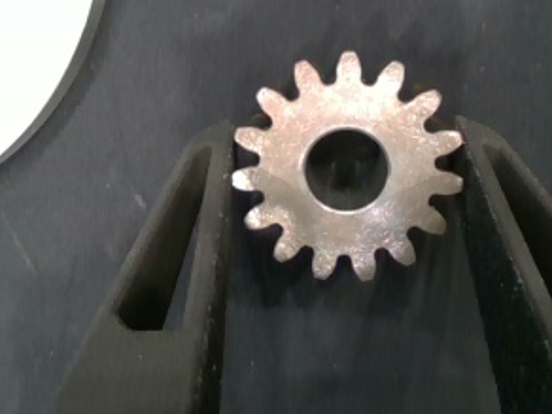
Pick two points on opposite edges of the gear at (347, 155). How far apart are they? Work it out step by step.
Real size ~ 3.8 cm
Edges: (344, 253), (352, 53)
Apparent size = sqrt((352 - 344)**2 + (253 - 53)**2) = 200 px
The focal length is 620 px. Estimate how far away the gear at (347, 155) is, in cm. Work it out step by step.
Depth = focal length * real size / apparent size = 620 * 3.8 / 200 = 11.8 cm
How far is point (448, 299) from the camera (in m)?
0.138
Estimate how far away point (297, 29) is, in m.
0.129
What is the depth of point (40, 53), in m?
0.129
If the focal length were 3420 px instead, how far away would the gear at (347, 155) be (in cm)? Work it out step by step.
Depth = focal length * real size / apparent size = 3420 * 3.8 / 200 = 65.0 cm
